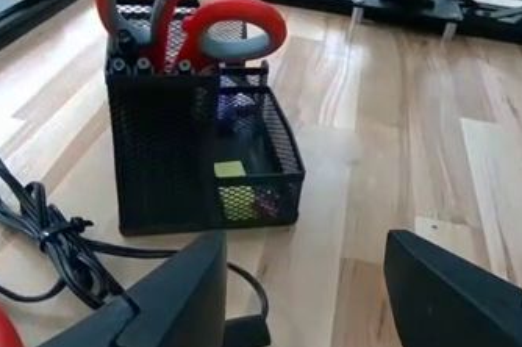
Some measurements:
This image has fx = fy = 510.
The depth of the red-handled scissors at x=136, y=44 is 22.7 centimetres.
Seen from the camera, the organizer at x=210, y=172 lies at a depth of 27.1 centimetres.
Centering the claw on the red-handled scissors at x=136, y=44 means moving it 6.9 centimetres left and 3.0 centimetres up.
Aligning the TCP with the organizer requires a shift to the left.
